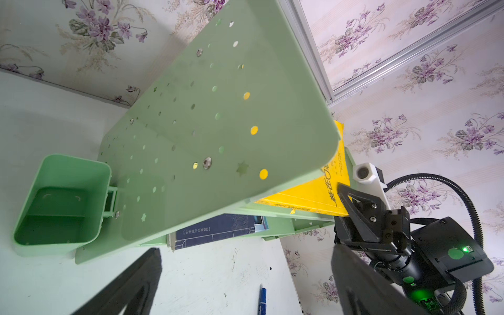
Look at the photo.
To back away from the small green cup seen at (62, 204), should the gripper move toward the right or left side of the image?
right
Would moving the small green cup seen at (62, 204) rightward in the camera view bring it horizontally closer to the navy book seen at (215, 230)?
yes
